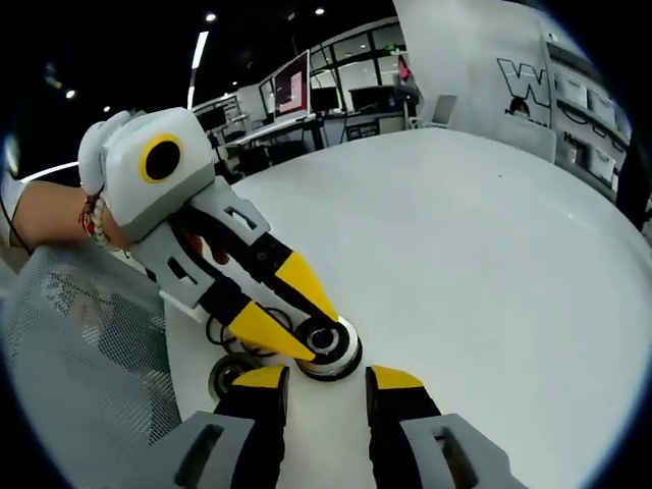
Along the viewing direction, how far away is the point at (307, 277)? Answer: 13.0 cm
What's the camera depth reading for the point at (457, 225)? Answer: 22.0 cm
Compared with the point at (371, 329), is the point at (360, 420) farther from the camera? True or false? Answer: false
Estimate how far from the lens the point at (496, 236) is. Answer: 19.4 cm
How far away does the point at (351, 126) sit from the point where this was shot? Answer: 175.6 cm
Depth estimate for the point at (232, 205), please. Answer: 13.1 cm
